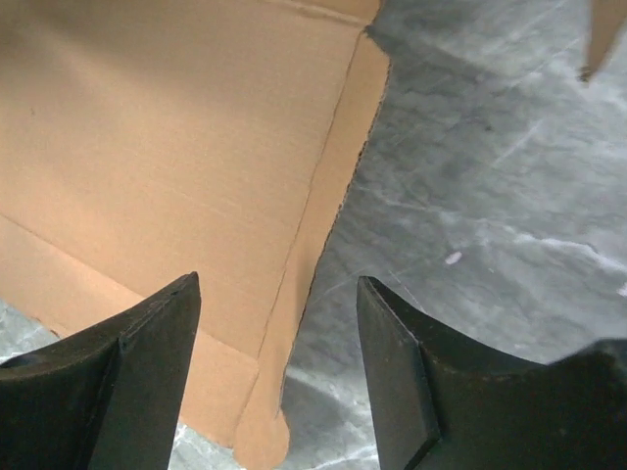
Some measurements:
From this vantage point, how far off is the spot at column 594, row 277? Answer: Approx. 0.195 m.
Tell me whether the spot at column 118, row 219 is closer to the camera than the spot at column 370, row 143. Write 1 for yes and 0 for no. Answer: 0
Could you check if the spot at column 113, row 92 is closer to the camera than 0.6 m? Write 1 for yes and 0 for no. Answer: 1
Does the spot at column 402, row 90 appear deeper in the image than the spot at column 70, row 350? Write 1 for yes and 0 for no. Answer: 1
